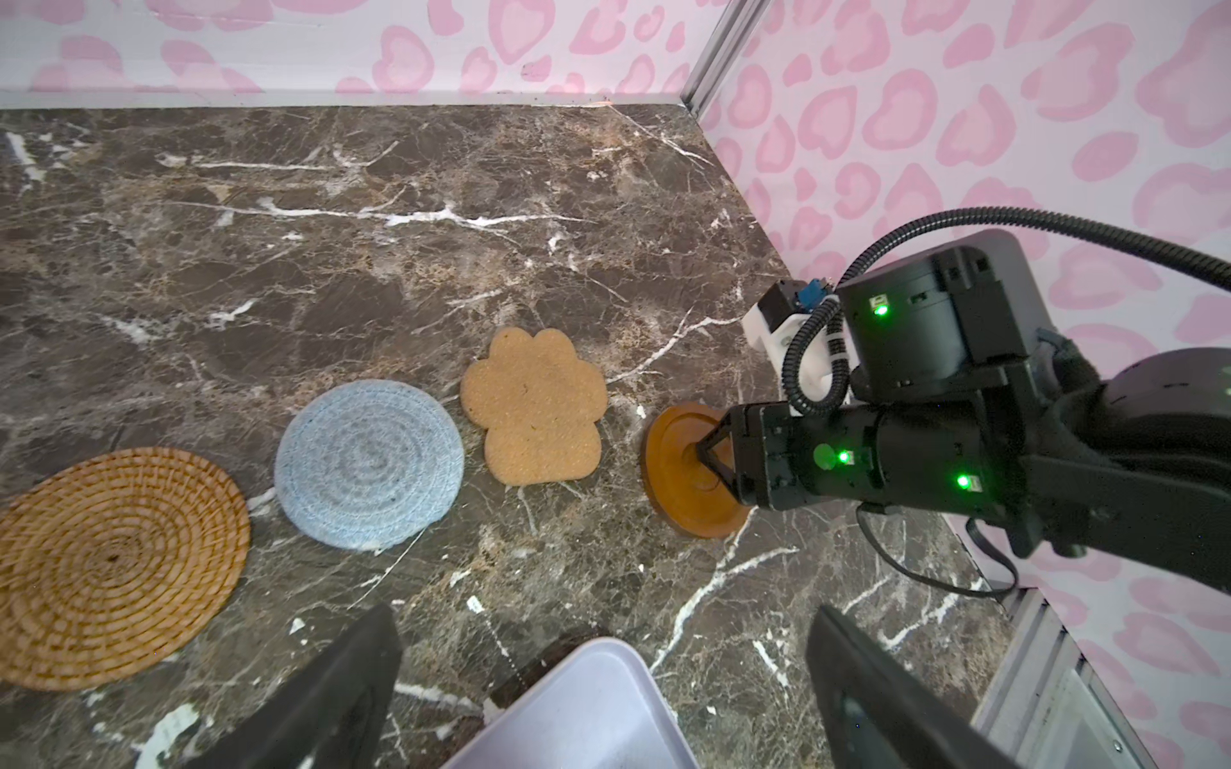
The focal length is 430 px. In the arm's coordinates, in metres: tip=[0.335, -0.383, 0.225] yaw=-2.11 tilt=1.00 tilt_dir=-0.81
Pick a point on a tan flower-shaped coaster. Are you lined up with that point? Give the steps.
Tan flower-shaped coaster: at (537, 406)
Going straight down, the gripper lands at: (465, 629)
Gap right in the image: about 0.034 m
Gap up in the image: about 0.142 m
Image right, in the arm's axes = (cos(yaw), sin(yaw)) = (cos(-2.11), sin(-2.11)) = (-0.513, -0.858)
Image up, in the arm's axes = (-sin(yaw), cos(yaw)) = (0.858, -0.513)
Move = gap right * image right + gap up * image up = 0.034 * (-0.513, -0.858) + 0.142 * (0.858, -0.513) = (0.104, -0.102) m
New position = tip + move = (0.335, -0.383) + (0.104, -0.102) = (0.439, -0.485) m
Distance to move = sqrt(0.104^2 + (-0.102)^2) = 0.146 m
Lined up (within 0.02 m)? 0.146 >= 0.02, so no
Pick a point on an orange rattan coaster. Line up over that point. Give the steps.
Orange rattan coaster: at (114, 567)
Going straight down, the gripper lands at: (465, 629)
Gap right in the image: about -0.177 m
Gap up in the image: about 0.028 m
Image right, in the arm's axes = (cos(yaw), sin(yaw)) = (cos(-2.11), sin(-2.11)) = (-0.513, -0.858)
Image up, in the arm's axes = (-sin(yaw), cos(yaw)) = (0.858, -0.513)
Move = gap right * image right + gap up * image up = -0.177 * (-0.513, -0.858) + 0.028 * (0.858, -0.513) = (0.115, 0.138) m
New position = tip + move = (0.335, -0.383) + (0.115, 0.138) = (0.450, -0.245) m
Distance to move = sqrt(0.115^2 + 0.138^2) = 0.180 m
Lined up before the move (within 0.02 m)? 0.180 >= 0.02, so no
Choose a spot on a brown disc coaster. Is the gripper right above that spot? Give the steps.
Brown disc coaster: at (673, 480)
Going straight down, the gripper lands at: (465, 629)
Gap right in the image: about 0.150 m
Gap up in the image: about 0.098 m
Image right, in the arm's axes = (cos(yaw), sin(yaw)) = (cos(-2.11), sin(-2.11)) = (-0.513, -0.858)
Image up, in the arm's axes = (-sin(yaw), cos(yaw)) = (0.858, -0.513)
Move = gap right * image right + gap up * image up = 0.150 * (-0.513, -0.858) + 0.098 * (0.858, -0.513) = (0.007, -0.179) m
New position = tip + move = (0.335, -0.383) + (0.007, -0.179) = (0.342, -0.562) m
Distance to move = sqrt(0.007^2 + (-0.179)^2) = 0.179 m
Lined up (within 0.02 m)? 0.179 >= 0.02, so no
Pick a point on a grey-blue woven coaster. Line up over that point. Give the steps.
Grey-blue woven coaster: at (369, 463)
Going straight down, the gripper lands at: (465, 629)
Gap right in the image: about -0.072 m
Gap up in the image: about 0.089 m
Image right, in the arm's axes = (cos(yaw), sin(yaw)) = (cos(-2.11), sin(-2.11)) = (-0.513, -0.858)
Image up, in the arm's axes = (-sin(yaw), cos(yaw)) = (0.858, -0.513)
Move = gap right * image right + gap up * image up = -0.072 * (-0.513, -0.858) + 0.089 * (0.858, -0.513) = (0.113, 0.016) m
New position = tip + move = (0.335, -0.383) + (0.113, 0.016) = (0.448, -0.367) m
Distance to move = sqrt(0.113^2 + 0.016^2) = 0.114 m
Lined up before the move (within 0.02 m)? 0.114 >= 0.02, so no
